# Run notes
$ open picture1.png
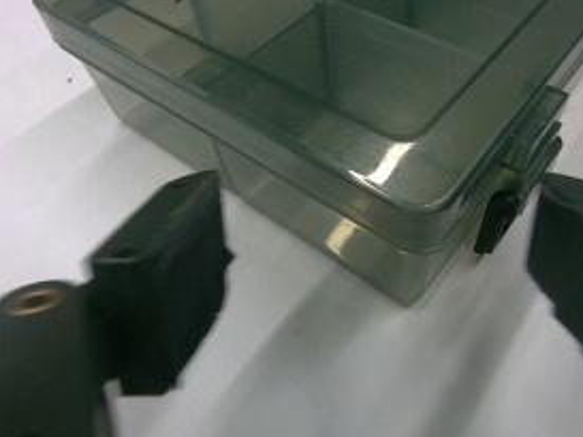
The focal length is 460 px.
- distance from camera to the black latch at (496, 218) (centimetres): 10.7
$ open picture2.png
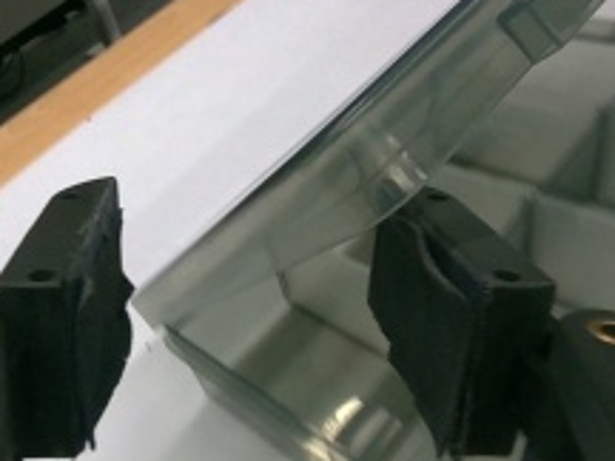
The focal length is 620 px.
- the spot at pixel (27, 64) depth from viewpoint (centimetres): 195.2
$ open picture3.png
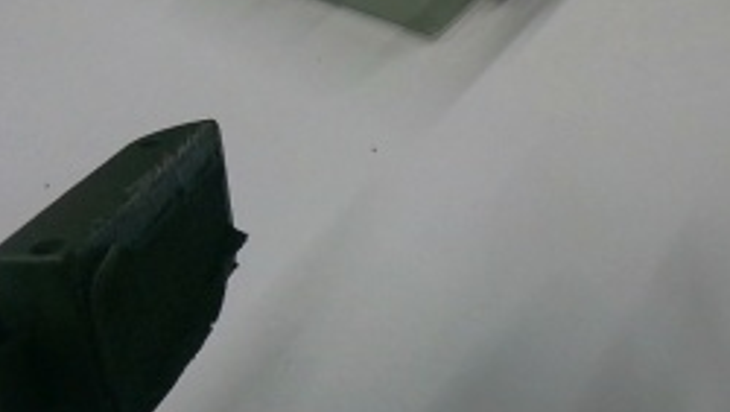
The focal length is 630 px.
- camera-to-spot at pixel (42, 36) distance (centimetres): 26.5
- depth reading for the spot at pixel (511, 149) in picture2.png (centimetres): 24.2
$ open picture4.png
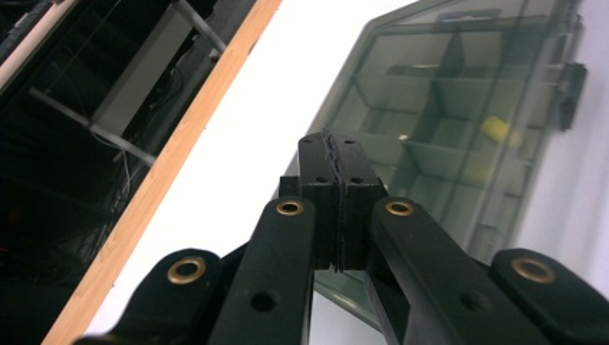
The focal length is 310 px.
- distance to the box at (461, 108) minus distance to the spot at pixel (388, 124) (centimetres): -3.6
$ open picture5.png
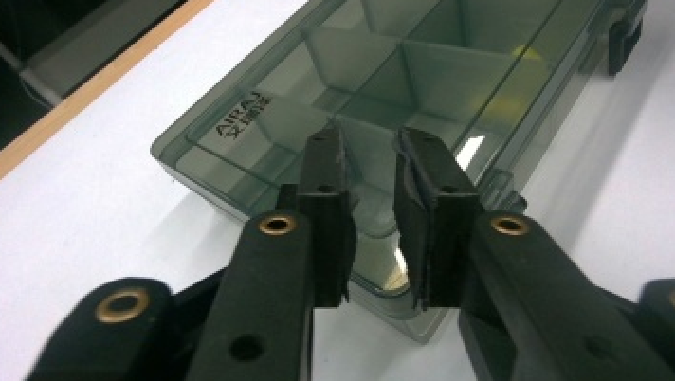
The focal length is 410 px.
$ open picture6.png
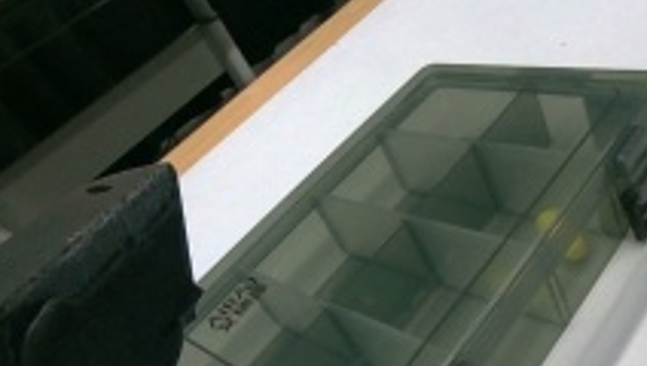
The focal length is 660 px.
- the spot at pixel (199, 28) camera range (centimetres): 192.2
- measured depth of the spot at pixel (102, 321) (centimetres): 7.9
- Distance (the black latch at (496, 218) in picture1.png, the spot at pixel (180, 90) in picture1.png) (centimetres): 8.2
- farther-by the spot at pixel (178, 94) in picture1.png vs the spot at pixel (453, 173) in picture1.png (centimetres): 3.3
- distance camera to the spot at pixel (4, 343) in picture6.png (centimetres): 6.6
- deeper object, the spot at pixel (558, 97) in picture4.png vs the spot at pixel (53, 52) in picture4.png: spot at pixel (53, 52) in picture4.png
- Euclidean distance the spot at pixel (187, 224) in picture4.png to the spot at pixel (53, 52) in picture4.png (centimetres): 83.0
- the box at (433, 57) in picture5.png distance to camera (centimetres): 16.6
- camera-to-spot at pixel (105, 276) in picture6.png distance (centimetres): 8.0
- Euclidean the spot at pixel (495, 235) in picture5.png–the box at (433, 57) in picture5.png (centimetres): 11.3
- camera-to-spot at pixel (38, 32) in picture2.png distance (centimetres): 199.7
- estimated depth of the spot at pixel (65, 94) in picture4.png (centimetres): 132.9
